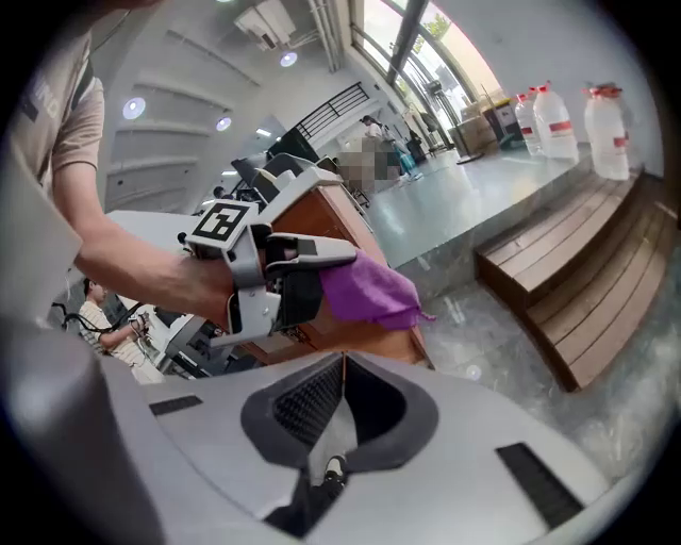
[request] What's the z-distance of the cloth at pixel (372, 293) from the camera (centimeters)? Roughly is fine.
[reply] 20 centimeters
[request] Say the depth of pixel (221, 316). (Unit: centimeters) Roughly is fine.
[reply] 14 centimeters
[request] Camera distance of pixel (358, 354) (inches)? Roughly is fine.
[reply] 4 inches
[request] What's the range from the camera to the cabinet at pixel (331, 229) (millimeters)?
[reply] 281 millimeters
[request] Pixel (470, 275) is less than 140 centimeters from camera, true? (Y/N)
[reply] Y
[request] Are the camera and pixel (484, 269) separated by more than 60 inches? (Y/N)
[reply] N
